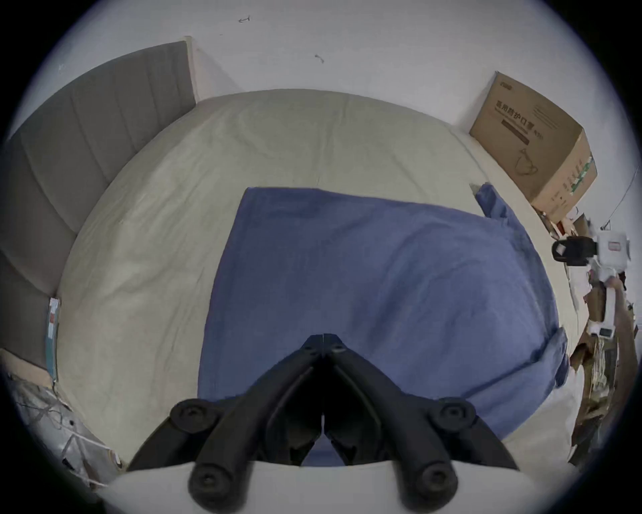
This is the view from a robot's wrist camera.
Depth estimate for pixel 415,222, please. 10.0 inches
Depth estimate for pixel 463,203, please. 12.0 inches
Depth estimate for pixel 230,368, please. 5.6 inches
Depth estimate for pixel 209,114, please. 17.2 inches
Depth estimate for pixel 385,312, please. 7.3 inches
